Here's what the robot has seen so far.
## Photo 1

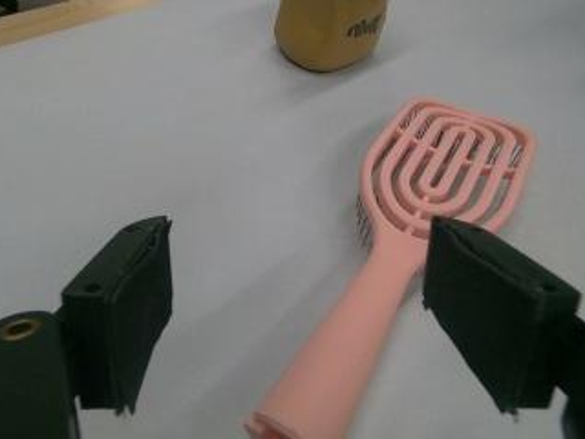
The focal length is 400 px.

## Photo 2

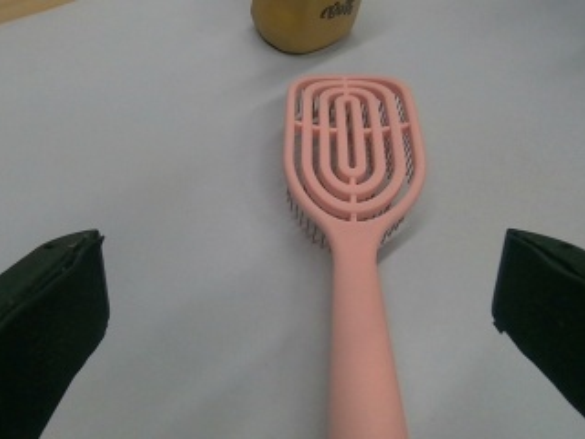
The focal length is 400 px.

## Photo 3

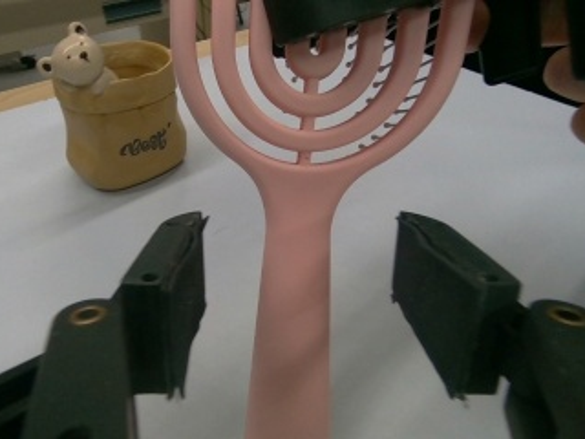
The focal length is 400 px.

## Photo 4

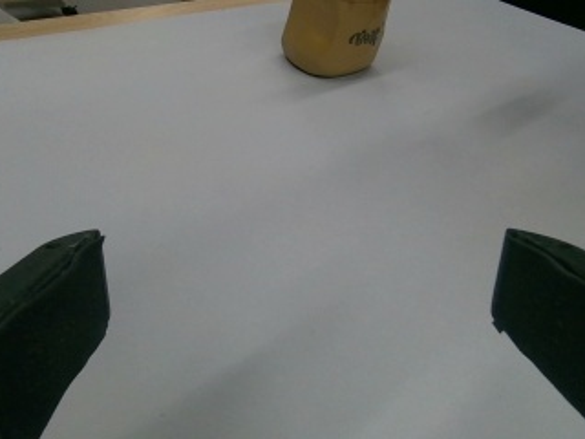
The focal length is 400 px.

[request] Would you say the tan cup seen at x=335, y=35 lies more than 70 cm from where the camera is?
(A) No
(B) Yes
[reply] A
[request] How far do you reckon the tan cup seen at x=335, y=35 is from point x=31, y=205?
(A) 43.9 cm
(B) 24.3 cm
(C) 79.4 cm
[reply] B
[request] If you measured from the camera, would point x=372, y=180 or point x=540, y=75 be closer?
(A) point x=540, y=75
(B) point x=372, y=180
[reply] B
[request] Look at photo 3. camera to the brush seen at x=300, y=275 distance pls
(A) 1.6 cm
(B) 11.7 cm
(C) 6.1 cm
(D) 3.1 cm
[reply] B
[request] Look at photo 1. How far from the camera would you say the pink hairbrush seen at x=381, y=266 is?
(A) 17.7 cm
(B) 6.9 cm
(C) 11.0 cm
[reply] A
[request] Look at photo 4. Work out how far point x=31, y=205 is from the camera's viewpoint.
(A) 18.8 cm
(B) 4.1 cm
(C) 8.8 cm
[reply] A
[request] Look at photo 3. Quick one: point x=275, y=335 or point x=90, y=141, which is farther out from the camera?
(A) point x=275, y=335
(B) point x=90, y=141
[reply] B
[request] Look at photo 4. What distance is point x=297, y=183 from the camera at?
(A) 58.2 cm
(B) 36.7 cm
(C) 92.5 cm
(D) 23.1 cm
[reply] D
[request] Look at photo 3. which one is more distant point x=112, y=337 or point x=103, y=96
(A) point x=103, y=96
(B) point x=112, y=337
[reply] A
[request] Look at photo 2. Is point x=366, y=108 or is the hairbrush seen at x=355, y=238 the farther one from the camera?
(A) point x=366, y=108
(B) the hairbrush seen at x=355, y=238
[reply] A
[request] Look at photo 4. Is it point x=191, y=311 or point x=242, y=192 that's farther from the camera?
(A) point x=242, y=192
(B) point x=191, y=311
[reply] A
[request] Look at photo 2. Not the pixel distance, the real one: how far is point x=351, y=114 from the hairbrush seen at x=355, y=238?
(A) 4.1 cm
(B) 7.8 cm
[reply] B
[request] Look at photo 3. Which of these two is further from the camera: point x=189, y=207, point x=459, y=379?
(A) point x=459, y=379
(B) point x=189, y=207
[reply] B
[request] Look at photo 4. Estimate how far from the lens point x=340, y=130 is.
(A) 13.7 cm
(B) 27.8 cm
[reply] B
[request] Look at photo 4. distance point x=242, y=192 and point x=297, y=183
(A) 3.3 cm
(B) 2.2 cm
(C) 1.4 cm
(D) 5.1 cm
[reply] A
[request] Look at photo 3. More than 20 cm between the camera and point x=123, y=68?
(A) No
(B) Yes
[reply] B
